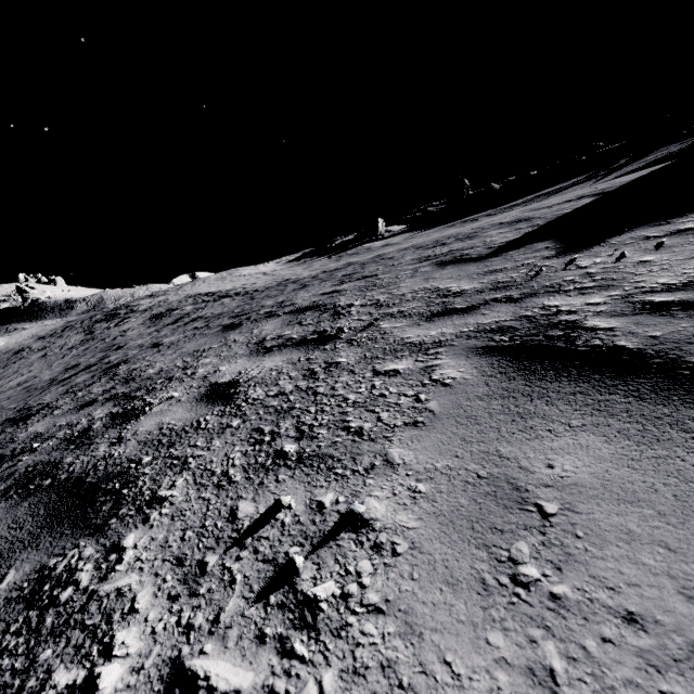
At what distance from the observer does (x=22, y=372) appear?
42.7ft

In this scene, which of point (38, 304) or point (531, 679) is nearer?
point (531, 679)

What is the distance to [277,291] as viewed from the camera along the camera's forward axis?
12.7 m

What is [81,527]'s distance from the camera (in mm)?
1503

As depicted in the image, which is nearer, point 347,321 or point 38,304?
point 347,321

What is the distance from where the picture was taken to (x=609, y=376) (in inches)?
54.2

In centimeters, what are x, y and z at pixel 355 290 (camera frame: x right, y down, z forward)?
(14, -97, 590)

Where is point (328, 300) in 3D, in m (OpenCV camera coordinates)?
(-0.31, -0.76, 5.70)

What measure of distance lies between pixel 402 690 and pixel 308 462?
861mm

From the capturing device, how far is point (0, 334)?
41.7 m

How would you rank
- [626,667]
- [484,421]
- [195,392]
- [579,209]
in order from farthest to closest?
[579,209] > [195,392] > [484,421] > [626,667]

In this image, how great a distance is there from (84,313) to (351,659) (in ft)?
179

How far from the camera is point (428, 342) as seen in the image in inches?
94.7

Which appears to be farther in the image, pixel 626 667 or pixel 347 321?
pixel 347 321

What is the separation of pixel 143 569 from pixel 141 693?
1.39 ft

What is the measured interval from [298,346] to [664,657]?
120 inches

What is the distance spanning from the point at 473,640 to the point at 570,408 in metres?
0.89

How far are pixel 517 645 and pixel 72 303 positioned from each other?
61849 mm

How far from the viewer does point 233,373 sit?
3193 millimetres

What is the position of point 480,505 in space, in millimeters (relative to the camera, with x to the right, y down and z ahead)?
(378, 448, 979)

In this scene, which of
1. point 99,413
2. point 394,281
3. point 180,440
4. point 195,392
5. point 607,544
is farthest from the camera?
point 394,281

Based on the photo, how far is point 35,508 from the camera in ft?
5.98

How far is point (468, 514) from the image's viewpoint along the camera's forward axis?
96 cm
